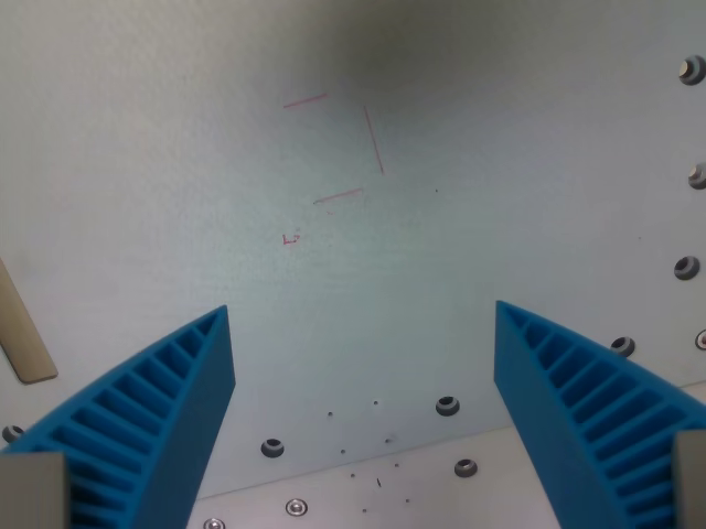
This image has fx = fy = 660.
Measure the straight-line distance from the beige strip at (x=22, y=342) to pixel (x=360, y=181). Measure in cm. 20.2cm
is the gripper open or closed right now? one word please open
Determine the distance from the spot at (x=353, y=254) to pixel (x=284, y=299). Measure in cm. 4.6cm
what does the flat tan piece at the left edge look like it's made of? wood, by the look of it
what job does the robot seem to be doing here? no clear task is visible, the gripper is just hovering over a mostly bare surface.
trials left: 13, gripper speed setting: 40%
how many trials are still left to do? 13 trials
